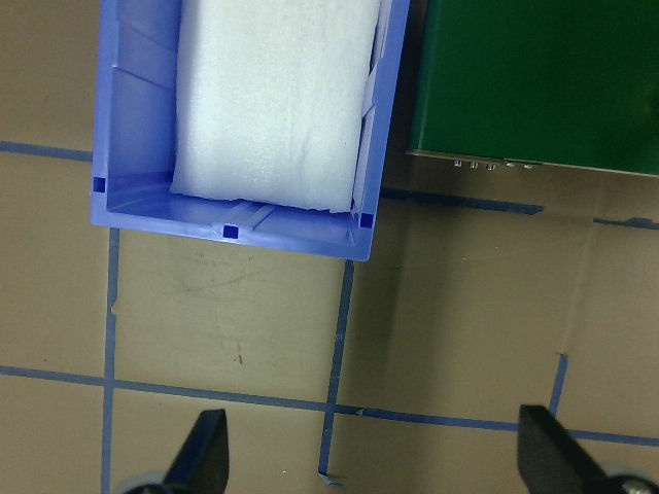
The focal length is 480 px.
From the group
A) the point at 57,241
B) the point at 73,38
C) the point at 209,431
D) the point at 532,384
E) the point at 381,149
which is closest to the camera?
the point at 209,431

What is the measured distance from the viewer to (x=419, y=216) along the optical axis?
1.548 ft

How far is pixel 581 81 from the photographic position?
0.379 meters

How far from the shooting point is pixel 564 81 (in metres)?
0.380

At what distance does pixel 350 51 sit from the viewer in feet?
1.362

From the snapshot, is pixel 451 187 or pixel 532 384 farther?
pixel 532 384

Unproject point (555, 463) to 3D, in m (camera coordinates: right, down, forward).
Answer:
(0.056, 0.055, 0.121)

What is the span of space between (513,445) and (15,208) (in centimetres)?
57.5

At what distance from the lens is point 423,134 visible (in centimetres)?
38.7

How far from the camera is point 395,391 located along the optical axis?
0.510 m

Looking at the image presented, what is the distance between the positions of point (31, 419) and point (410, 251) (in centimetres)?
44.8

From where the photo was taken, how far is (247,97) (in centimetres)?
42.2

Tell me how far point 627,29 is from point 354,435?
0.456m

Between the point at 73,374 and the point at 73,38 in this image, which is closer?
the point at 73,38

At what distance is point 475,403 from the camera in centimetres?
51.3

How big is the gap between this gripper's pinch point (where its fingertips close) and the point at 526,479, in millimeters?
50

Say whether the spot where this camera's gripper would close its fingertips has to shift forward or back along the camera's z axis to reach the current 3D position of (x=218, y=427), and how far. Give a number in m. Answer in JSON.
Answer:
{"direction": "back", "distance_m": 0.025}

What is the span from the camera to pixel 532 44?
37.5 centimetres

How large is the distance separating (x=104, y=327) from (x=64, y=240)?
98mm

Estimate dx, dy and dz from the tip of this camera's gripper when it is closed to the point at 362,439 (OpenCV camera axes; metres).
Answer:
(0.020, 0.154, 0.361)

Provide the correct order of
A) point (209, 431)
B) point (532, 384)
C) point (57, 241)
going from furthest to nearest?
point (532, 384)
point (57, 241)
point (209, 431)

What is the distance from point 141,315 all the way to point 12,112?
0.230 m

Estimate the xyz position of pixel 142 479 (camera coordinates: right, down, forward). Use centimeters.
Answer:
(-21.4, 26.1, 53.1)

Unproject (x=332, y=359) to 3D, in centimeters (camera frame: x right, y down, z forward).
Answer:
(-0.2, 12.0, 50.2)

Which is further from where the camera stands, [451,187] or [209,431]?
[451,187]

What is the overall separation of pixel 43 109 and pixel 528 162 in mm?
445

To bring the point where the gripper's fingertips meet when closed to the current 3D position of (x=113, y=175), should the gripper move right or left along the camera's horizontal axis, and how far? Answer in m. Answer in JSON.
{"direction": "left", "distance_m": 0.168}
